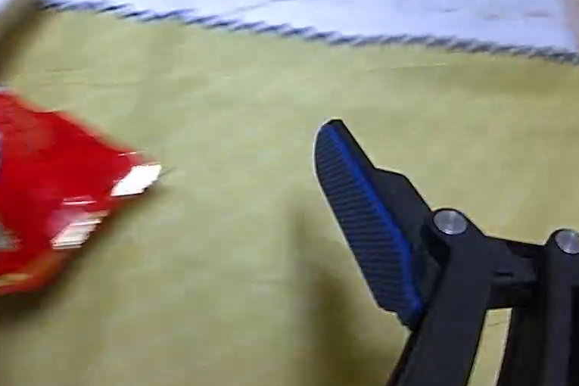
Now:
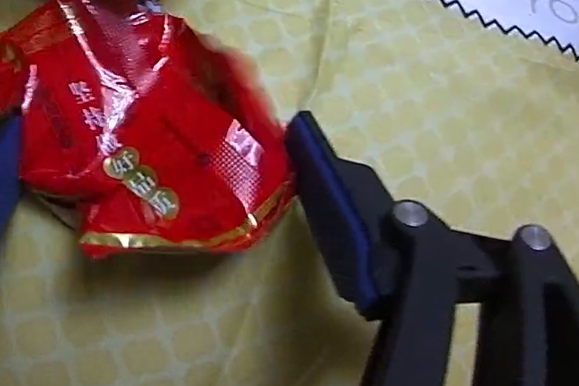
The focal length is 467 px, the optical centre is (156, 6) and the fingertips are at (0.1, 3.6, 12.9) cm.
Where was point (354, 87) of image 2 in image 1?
[187, 137]
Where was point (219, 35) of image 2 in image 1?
[61, 115]
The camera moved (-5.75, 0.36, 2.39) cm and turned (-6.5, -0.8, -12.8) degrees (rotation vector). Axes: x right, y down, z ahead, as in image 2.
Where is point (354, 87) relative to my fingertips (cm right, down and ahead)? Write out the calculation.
Same point in image 1: (187, 137)
Lens distortion: too large to triangulate
Depth by eye: about 13.4 cm
Right of the camera: about 6.2 cm
Down from the camera: about 2.5 cm
Offset = (right, down, depth) - fingertips = (6.2, 2.5, 13.4) - (0.1, 3.6, 12.9) = (6.1, -1.1, 0.5) cm
Is that point where the fingertips would close? no
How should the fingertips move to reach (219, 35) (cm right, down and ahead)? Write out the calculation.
Same point in image 1: (61, 115)
Lens distortion: small
Without the rotation = (61, 115) rotated by (6.5, 0.8, 12.8) degrees = (54, 38)
Shift in x = 54 - 219 = -165 px
Pixels from centre = 54 - 156 = -102 px
Depth = (focal length * move right - pixels from centre * move ahead) / shift = (467 * (-5.75) - (-102) * 2.39) / (-165) = (-2685.25 - (-243.78)) / (-165) = -2441.47 / (-165) = 14.8 cm
Right of the camera = (x - centre x) * depth / focal length = (219 - 156) * 14.8 / 467 = 2.0 cm
Down from the camera = (y - centre y) * depth / focal length = (35 - 6) * 14.8 / 467 = 0.9 cm
Offset = (right, down, depth) - fingertips = (2.0, 0.9, 14.8) - (0.1, 3.6, 12.9) = (1.9, -2.7, 1.9) cm
Is that point where the fingertips would close? no
